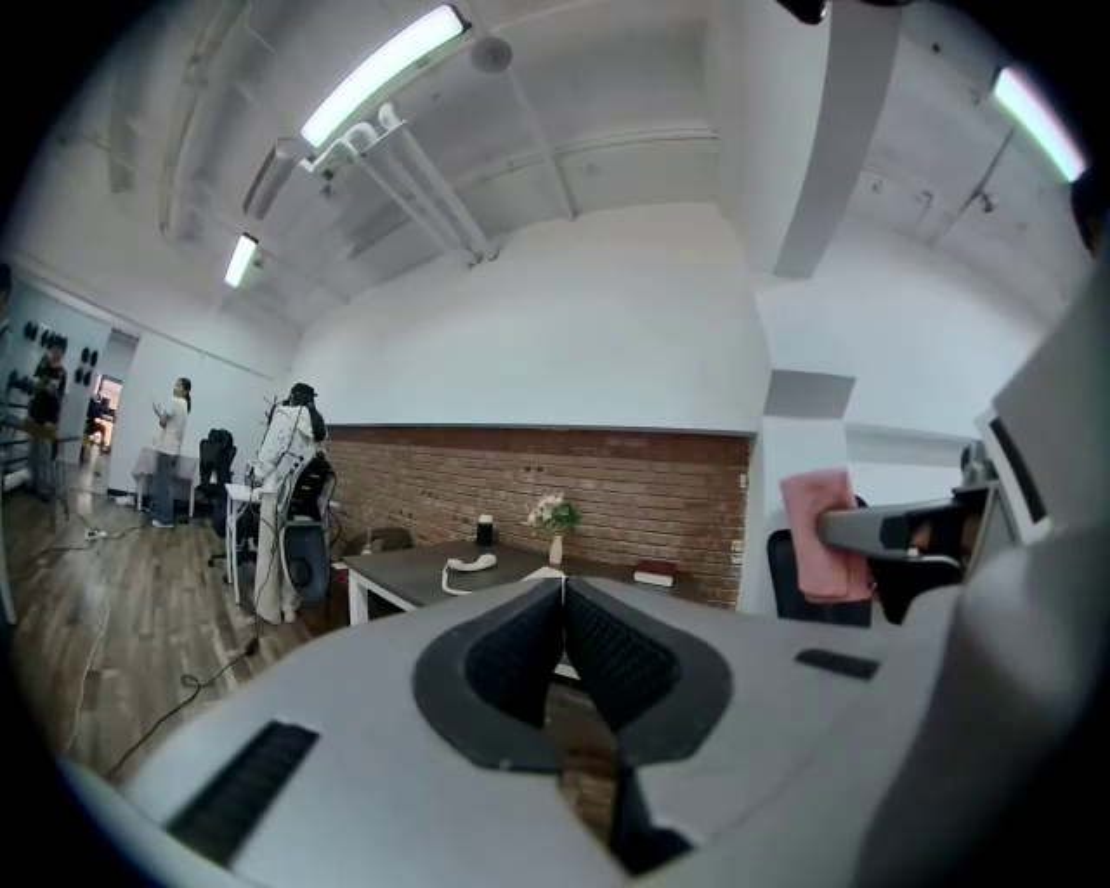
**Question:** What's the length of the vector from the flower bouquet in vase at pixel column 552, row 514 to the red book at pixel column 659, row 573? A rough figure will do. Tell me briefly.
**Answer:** I'd say 53 centimetres.

